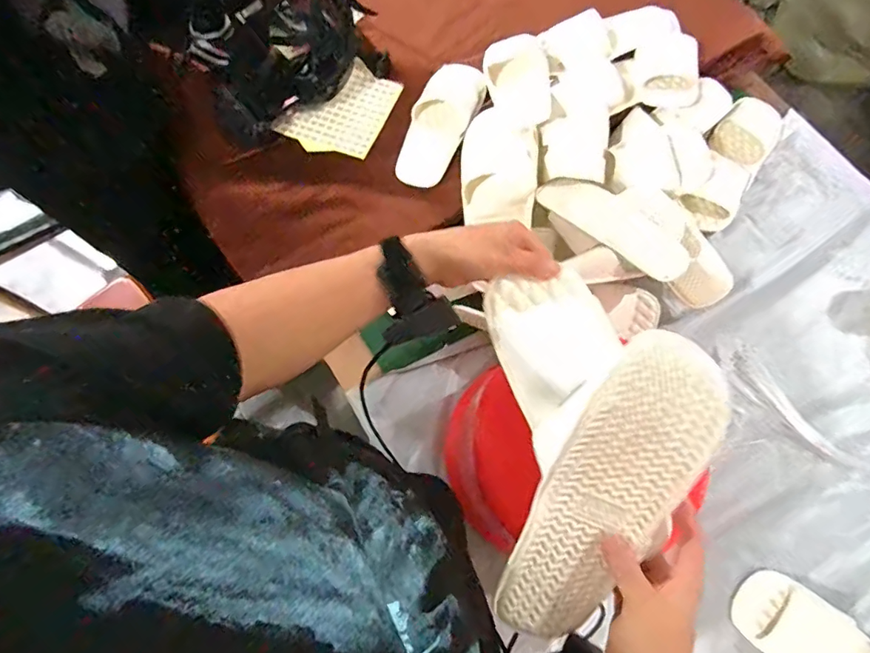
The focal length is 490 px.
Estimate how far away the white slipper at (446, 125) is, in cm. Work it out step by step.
Edge pixels: (470, 66), (405, 184)
Physical span across the view ≈ 21.7 cm
Apparent span = √((470 − 405)² + (184 − 66)²) = 135 px
Depth = focal length × physical span / apparent span = 490 × 21.7 / 135 = 78.8 cm
